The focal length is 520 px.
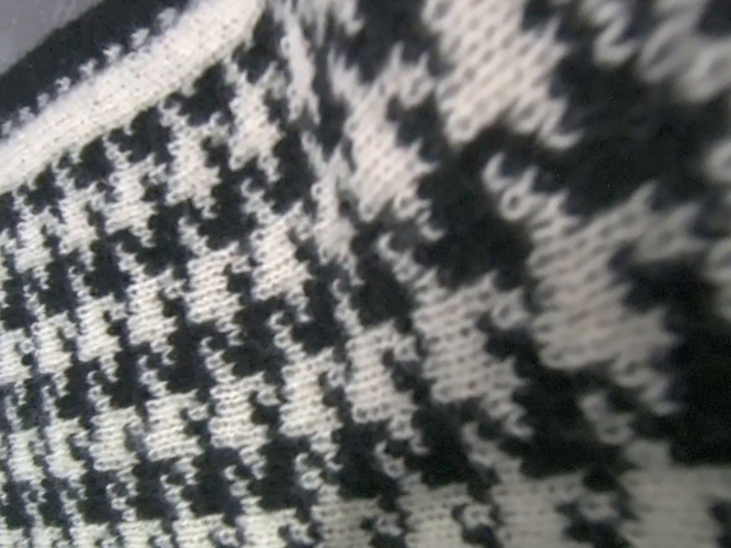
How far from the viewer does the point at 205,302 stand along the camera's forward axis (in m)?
0.119

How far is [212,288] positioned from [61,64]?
78 mm

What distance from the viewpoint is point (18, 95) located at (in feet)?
0.518

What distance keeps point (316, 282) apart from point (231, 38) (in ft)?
0.183

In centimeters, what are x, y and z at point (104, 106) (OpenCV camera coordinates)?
(-6.5, -3.8, 13.8)

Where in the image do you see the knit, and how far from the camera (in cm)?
(222, 349), 11.5 cm

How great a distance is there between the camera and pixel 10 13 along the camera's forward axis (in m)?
0.185

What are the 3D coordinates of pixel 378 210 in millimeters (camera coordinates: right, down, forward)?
(2, -9, 85)

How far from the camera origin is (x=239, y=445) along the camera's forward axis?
4.31 inches

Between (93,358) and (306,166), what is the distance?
0.082 meters

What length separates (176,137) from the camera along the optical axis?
0.127 m

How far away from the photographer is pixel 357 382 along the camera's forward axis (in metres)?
0.092

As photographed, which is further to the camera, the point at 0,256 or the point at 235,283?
the point at 0,256

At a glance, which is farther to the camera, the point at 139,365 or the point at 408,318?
the point at 139,365

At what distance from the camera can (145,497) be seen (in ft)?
0.419

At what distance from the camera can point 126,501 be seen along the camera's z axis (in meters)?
0.131

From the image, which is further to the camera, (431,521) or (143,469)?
(143,469)

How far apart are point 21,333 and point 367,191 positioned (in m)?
0.125
